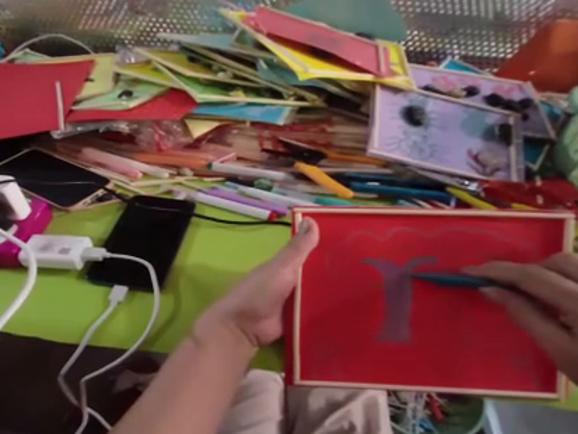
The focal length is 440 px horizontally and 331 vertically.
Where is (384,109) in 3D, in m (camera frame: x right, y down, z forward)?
(0.106, -0.168, 0.562)

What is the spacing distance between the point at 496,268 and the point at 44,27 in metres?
0.82

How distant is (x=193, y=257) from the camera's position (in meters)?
0.42

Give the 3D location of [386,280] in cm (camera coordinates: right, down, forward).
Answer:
(7.1, 6.5, 35.6)

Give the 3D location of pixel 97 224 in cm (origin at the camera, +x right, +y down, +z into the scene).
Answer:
(-20.0, 1.0, 43.3)

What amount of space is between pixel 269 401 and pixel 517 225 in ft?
1.40

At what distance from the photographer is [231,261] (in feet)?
1.40

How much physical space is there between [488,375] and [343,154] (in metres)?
0.34

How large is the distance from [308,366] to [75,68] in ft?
2.03

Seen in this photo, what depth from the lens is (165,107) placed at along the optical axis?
1.621 feet

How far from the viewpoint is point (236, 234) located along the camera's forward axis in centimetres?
45.4

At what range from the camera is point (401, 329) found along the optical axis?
360mm

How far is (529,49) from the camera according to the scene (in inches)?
27.94

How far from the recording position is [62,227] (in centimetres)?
42.1

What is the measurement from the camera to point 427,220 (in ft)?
1.18

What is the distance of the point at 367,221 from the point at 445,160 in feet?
0.84

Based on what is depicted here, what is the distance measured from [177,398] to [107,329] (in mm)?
104

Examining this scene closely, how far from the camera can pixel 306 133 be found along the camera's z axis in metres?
0.58
